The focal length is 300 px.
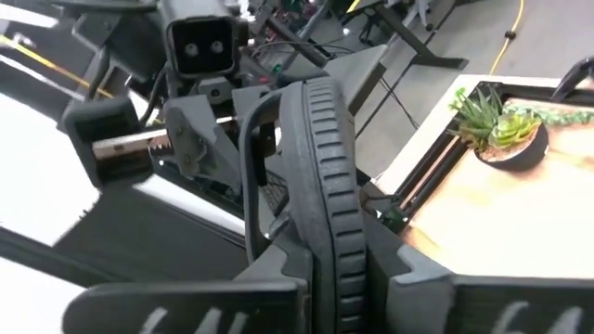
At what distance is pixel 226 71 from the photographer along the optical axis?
0.224 metres

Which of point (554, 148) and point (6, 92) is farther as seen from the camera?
point (6, 92)

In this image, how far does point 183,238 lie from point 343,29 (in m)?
3.476

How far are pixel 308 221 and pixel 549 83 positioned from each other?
628 mm

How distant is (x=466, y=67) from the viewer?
85.22 inches

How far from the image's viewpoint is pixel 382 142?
8.464 ft

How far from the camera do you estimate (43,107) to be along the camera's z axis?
3.058 metres

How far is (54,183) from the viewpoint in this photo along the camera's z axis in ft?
9.811

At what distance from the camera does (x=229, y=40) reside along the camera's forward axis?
21.9 cm

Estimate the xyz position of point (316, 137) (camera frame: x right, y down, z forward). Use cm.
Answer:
(0.4, -0.8, 8.0)

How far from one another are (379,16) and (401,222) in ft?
7.770

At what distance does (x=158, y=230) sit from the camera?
10.416 ft

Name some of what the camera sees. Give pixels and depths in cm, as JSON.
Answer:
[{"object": "sole", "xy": [330, 213], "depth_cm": 7.3}, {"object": "small potted plant", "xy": [502, 130], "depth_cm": 46.1}]

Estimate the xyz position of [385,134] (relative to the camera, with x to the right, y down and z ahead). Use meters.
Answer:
(0.709, -0.285, 2.603)

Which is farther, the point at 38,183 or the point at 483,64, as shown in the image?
the point at 38,183

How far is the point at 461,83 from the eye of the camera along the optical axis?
28.32 inches

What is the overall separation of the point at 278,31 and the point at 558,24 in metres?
1.618

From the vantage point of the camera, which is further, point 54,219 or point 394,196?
point 54,219
